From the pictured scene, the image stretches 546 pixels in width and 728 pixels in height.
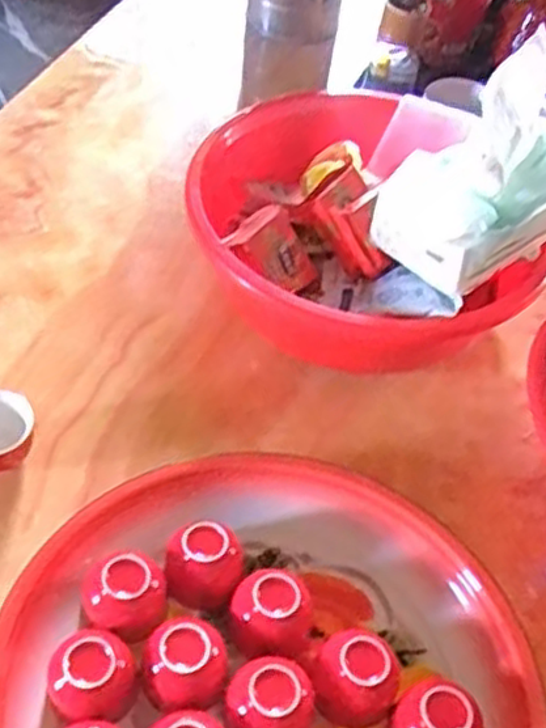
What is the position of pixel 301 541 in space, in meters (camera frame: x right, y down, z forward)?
(0.021, 0.128, 0.618)

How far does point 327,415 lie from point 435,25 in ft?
1.930

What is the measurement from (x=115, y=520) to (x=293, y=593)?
13.4cm

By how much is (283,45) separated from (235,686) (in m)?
0.847

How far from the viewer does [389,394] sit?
0.719 meters

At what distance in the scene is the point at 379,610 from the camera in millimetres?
596

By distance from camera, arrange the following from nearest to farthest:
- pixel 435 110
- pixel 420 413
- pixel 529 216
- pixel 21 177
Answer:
pixel 529 216
pixel 420 413
pixel 435 110
pixel 21 177

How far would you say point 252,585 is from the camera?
0.563m

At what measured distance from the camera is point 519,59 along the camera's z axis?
632mm

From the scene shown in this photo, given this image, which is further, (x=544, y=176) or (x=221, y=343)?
(x=221, y=343)

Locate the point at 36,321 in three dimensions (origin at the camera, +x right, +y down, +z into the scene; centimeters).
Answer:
(-20.3, -3.6, 73.3)

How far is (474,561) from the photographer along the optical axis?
614 mm

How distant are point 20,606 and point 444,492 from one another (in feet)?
1.072

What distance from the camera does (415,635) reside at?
58.8 cm

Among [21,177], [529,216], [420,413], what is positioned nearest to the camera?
[529,216]

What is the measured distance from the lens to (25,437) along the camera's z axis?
2.041 ft

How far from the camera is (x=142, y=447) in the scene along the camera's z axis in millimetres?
663

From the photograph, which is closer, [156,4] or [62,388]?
[62,388]

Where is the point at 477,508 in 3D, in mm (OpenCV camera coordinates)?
(158, 112, 669)

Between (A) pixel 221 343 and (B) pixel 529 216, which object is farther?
(A) pixel 221 343

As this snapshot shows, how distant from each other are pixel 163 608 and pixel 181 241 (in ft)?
1.245

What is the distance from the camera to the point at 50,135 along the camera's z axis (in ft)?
3.014

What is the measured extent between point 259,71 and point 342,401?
0.594 meters
